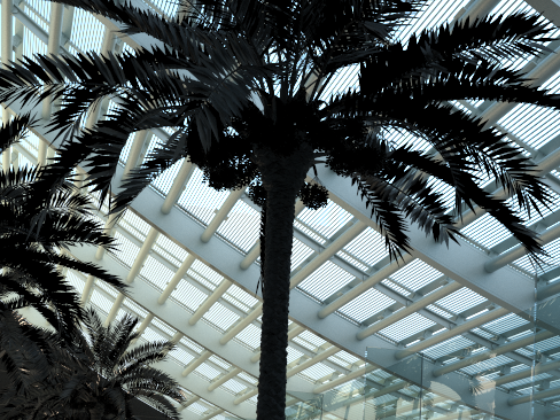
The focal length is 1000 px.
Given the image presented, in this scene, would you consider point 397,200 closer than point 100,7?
No

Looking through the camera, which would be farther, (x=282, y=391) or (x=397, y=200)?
(x=397, y=200)

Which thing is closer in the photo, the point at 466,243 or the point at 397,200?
the point at 397,200

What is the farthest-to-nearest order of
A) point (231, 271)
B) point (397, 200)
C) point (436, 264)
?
point (231, 271)
point (436, 264)
point (397, 200)

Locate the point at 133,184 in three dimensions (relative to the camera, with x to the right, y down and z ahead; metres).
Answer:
(-1.49, -0.24, 10.69)

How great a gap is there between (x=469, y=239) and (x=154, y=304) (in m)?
12.6

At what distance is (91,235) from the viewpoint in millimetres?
13999

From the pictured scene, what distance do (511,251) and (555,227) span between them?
50.7 inches

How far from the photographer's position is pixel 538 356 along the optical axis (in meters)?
5.48

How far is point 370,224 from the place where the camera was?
1550cm

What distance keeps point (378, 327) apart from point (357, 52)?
12132 mm

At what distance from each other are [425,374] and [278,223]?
1869 millimetres

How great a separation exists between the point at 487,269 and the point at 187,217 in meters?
7.49

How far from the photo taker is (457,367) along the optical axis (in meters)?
7.64

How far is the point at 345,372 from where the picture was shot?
24.3m

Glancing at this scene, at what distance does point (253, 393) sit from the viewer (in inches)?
1179

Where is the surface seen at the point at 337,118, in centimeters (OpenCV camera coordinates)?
(51, -77, 904)

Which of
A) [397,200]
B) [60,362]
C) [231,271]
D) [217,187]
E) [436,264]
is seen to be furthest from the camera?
[60,362]

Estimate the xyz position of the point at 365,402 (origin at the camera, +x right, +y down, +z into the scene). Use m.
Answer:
(0.70, 1.56, 8.11)

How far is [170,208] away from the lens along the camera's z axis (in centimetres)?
2057

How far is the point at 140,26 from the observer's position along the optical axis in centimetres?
894

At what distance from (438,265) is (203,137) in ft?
29.1

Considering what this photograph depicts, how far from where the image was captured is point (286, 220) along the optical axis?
29.4ft
